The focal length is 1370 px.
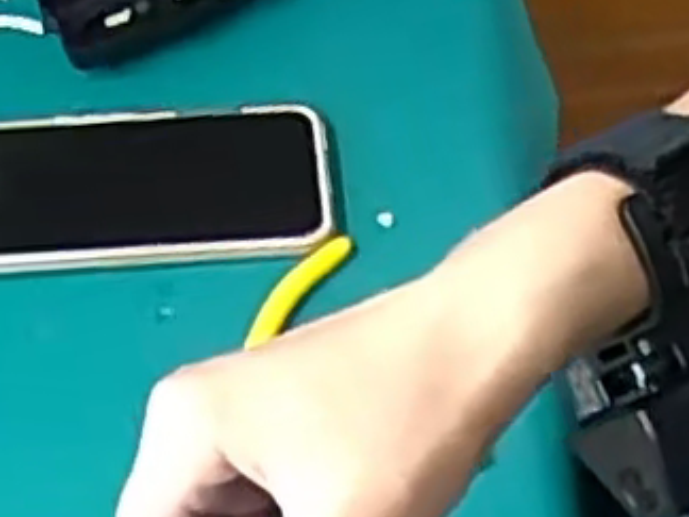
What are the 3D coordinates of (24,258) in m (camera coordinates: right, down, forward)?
(-0.140, 0.000, 0.590)

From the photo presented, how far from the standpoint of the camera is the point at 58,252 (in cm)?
58.9

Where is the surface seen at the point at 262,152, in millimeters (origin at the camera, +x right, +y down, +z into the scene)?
(-38, -49, 625)

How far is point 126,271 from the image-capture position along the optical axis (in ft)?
1.95

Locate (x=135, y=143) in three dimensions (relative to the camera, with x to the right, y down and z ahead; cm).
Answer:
(-9.7, -5.3, 62.8)

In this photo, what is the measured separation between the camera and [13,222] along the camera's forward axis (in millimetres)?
596

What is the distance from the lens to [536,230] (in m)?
0.34

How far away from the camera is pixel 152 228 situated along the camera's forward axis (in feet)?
1.97

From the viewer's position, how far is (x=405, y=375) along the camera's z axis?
1.028 ft

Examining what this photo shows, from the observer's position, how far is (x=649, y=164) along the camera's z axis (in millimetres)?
331

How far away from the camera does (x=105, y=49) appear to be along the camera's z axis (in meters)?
0.66

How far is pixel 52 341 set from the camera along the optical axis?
0.59m
